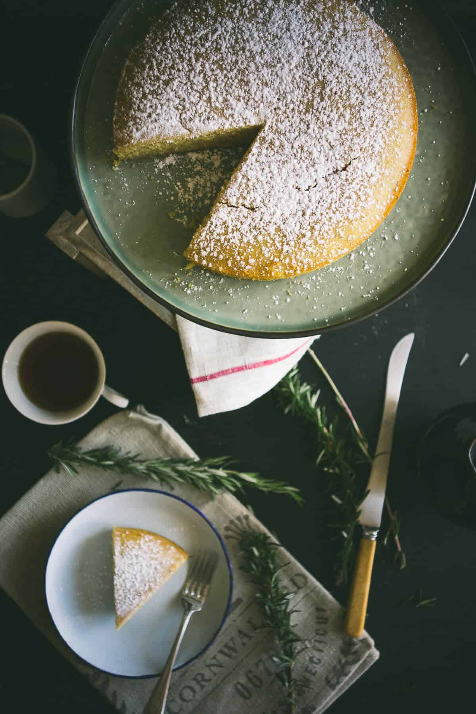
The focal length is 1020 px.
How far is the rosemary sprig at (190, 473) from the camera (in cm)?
96.7
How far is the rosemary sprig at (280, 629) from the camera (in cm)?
96.4
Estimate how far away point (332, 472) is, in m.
0.99
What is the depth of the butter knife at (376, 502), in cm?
98.3
